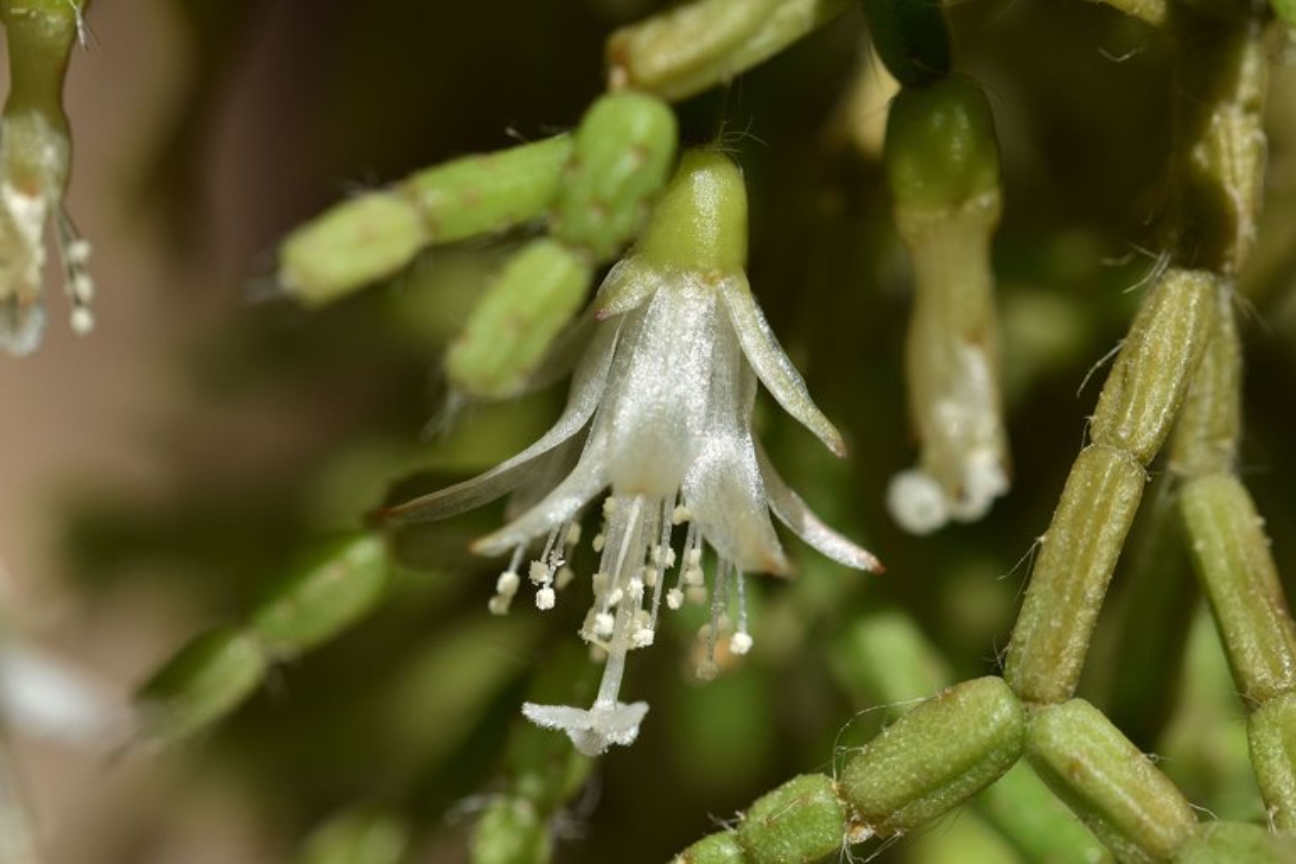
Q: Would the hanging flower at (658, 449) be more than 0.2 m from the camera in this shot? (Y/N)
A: N.
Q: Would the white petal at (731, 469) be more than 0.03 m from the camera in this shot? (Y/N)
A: Y.
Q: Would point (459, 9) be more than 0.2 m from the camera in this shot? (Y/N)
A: N.
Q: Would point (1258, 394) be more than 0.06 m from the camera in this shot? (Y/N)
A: Y.
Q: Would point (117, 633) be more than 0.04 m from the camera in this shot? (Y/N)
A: Y.
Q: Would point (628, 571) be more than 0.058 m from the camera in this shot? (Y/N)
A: Y.
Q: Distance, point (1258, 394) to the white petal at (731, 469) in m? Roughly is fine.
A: 0.03
